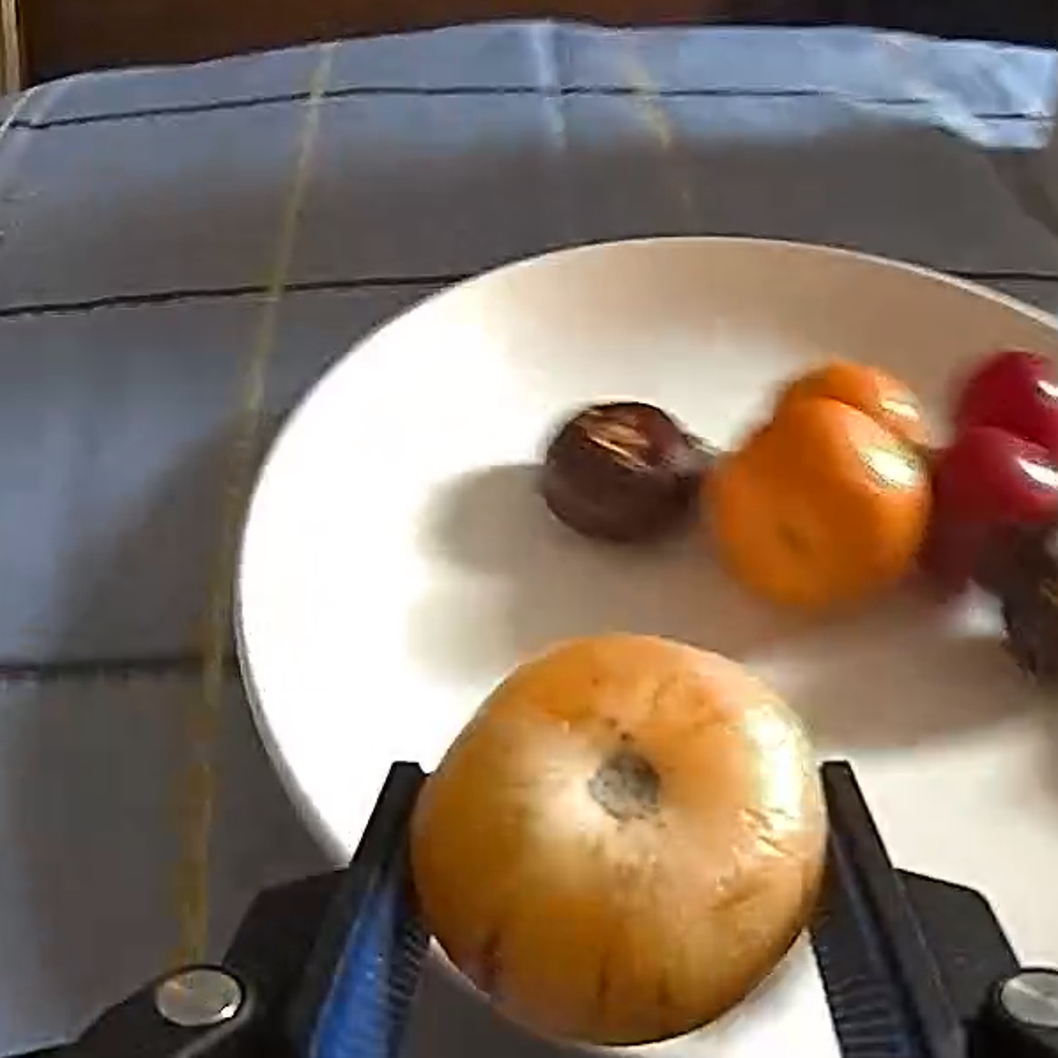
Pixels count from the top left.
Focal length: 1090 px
Reading the objects left to right like words in a sentence, does the smooth orange at column 812, row 506 come before or after the red tomato at column 1019, row 395? Answer: before
Moving the smooth orange at column 812, row 506 which way, right or left, would make it less off-centre in the picture? Answer: left
